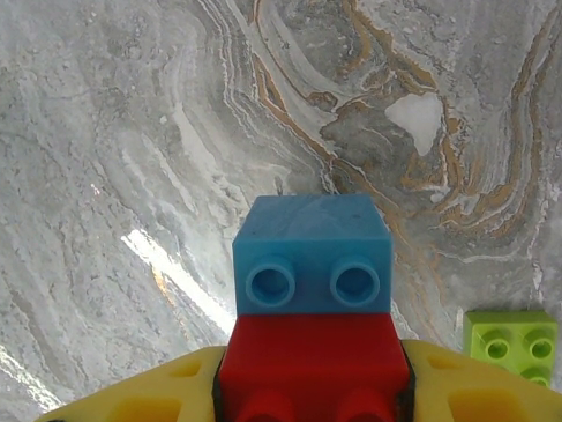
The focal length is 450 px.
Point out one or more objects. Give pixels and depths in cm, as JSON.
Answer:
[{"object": "light blue brick", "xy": [308, 259], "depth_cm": 9.0}, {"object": "loose lime brick", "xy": [510, 341], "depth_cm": 16.4}, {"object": "red brick", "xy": [312, 383], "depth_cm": 7.5}]

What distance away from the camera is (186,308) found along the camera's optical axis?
180mm

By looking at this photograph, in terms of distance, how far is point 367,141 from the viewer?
158 millimetres

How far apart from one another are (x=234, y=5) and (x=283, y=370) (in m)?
0.12

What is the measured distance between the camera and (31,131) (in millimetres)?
166

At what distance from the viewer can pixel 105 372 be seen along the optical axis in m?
0.19

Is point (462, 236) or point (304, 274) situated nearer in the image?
point (304, 274)

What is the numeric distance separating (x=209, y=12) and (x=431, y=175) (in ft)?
0.31

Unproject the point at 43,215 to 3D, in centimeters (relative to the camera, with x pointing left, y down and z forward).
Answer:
(8.9, 0.2, 17.4)

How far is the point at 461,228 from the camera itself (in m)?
0.16

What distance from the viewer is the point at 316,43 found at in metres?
0.15

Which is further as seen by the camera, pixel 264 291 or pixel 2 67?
pixel 2 67

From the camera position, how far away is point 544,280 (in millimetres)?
167

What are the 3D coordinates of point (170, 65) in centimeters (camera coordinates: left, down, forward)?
(3.8, -5.0, 15.6)

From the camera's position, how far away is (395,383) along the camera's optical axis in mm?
75

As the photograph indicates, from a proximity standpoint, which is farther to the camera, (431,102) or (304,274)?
(431,102)

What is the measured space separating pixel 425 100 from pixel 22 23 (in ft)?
0.46

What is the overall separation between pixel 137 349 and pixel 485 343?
135 mm
